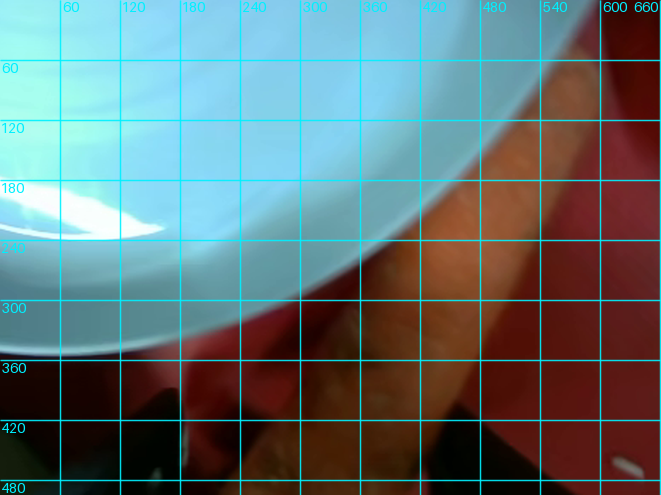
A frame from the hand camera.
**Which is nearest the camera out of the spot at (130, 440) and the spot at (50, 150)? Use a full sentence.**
Of the spot at (130, 440) and the spot at (50, 150), the camera is closer to the spot at (130, 440).

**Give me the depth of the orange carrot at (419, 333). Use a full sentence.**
Looking through the camera, the orange carrot at (419, 333) is about 7.4 cm away.

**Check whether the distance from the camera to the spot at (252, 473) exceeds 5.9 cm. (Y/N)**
Y

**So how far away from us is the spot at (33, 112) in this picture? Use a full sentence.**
The distance from the camera to the spot at (33, 112) is 8.8 cm.

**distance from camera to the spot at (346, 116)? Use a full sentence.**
From the viewpoint of this photo, the spot at (346, 116) is 8.3 cm away.

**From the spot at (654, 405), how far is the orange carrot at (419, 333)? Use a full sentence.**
From the spot at (654, 405) to the orange carrot at (419, 333) it is 6.0 cm.

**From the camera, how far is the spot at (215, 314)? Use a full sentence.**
Seen from the camera, the spot at (215, 314) lies at a depth of 7.8 cm.

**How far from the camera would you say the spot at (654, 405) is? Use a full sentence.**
From the lens, the spot at (654, 405) is about 9.7 cm away.

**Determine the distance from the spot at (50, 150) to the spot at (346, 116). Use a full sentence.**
From the spot at (50, 150) to the spot at (346, 116) it is 6.0 cm.

